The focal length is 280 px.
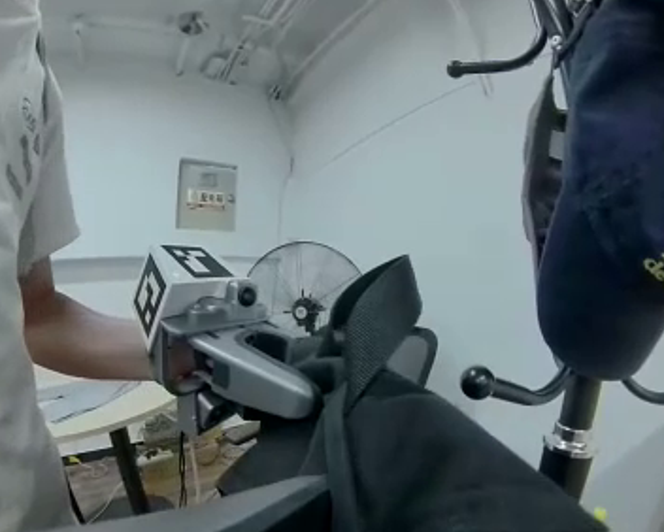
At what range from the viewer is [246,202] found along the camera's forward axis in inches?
93.20

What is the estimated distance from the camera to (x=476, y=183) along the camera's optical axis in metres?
1.187

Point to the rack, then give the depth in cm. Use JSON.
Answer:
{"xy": [574, 412], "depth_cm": 17.3}

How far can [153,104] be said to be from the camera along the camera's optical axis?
200.4cm

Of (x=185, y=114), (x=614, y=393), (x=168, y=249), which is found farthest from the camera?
(x=185, y=114)

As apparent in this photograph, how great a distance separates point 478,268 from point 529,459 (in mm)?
845

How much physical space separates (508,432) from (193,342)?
49.68 inches

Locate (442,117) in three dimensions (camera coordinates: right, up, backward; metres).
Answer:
(0.528, 0.764, -1.354)

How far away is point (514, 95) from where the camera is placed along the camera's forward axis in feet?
3.490

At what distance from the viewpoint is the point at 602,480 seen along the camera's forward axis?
571 mm

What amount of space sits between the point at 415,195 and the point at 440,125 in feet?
1.230

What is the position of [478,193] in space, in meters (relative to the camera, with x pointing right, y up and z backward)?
(0.628, 0.342, -1.180)

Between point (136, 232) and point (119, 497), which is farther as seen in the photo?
point (136, 232)

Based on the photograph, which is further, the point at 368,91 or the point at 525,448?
the point at 368,91

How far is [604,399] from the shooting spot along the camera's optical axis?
26.06 inches

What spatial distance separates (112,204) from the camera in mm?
1788

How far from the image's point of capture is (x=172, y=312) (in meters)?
0.202

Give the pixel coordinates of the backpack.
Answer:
(414, 468)

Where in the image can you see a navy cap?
(659,166)

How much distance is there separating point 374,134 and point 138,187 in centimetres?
164.3
